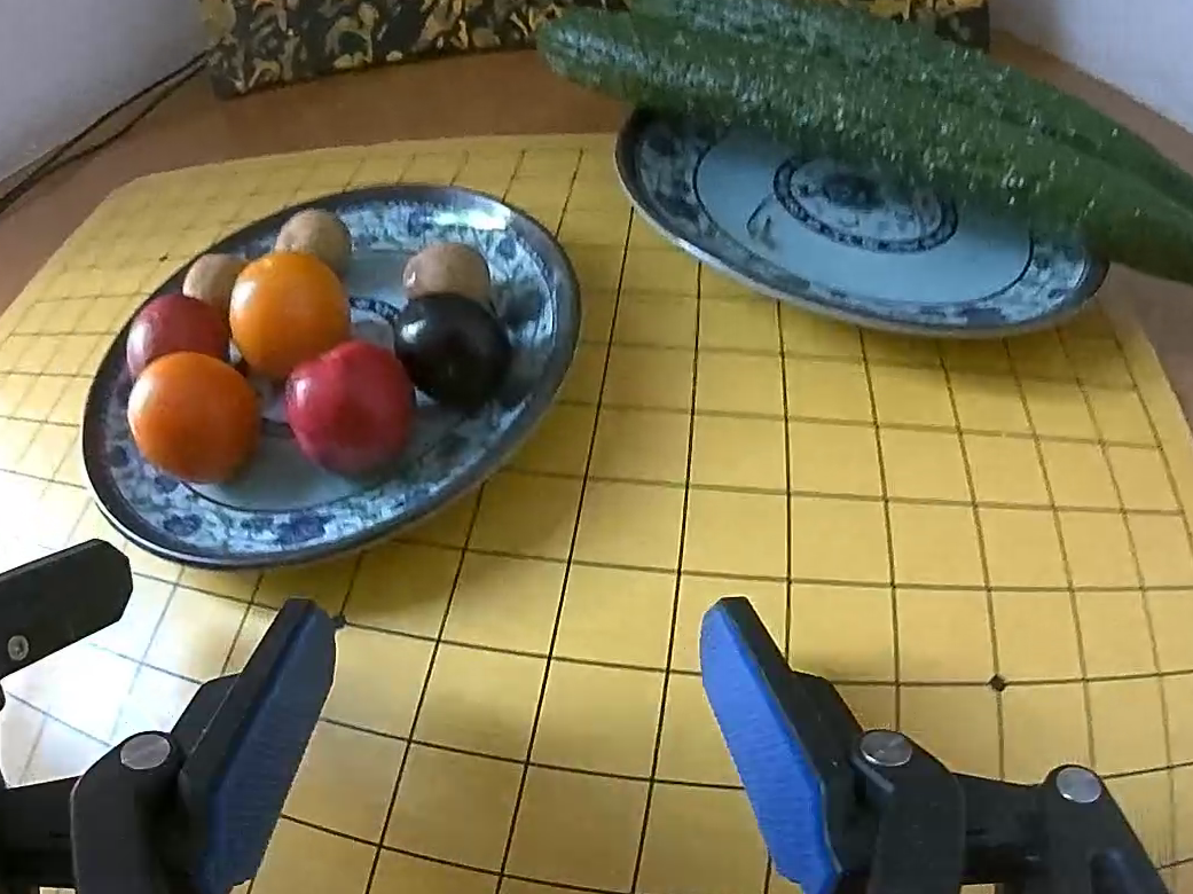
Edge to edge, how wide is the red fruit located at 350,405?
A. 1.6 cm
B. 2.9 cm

B

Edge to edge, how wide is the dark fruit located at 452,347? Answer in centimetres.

2.9 cm

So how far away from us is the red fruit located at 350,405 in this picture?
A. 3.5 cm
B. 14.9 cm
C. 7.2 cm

B

